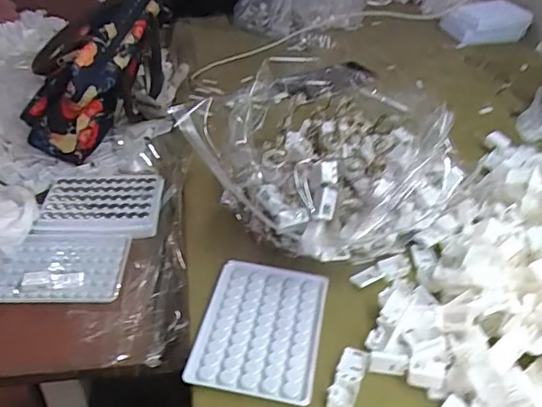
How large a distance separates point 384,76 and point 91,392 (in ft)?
2.027

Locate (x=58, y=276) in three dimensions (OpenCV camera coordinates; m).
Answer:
(-0.207, 0.070, 0.512)

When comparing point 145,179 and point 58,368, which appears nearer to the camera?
point 58,368

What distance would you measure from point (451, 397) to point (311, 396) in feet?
0.330

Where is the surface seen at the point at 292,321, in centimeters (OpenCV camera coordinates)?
(1.8, 9.7, 43.5)

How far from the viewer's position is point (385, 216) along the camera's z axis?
0.448 meters

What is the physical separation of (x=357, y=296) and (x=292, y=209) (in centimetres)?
10.0

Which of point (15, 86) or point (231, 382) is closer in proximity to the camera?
point (231, 382)

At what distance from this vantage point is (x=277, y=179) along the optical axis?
18.49 inches

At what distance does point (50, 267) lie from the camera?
0.526 m

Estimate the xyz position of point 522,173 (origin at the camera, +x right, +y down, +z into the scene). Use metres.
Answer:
(0.245, -0.029, 0.515)

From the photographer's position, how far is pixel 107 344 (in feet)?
1.525

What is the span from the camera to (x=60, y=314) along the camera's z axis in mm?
492

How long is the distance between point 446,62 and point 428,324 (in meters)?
0.579

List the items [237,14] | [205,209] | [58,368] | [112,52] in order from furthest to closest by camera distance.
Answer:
[237,14]
[112,52]
[205,209]
[58,368]

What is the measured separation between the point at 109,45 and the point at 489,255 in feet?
1.470

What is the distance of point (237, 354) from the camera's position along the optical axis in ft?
1.338

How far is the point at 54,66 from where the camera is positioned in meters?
0.610

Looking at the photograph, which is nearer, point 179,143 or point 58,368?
point 58,368

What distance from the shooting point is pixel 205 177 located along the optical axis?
559 millimetres

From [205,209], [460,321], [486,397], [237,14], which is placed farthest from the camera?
[237,14]

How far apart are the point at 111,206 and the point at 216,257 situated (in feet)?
0.537

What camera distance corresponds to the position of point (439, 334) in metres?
0.408
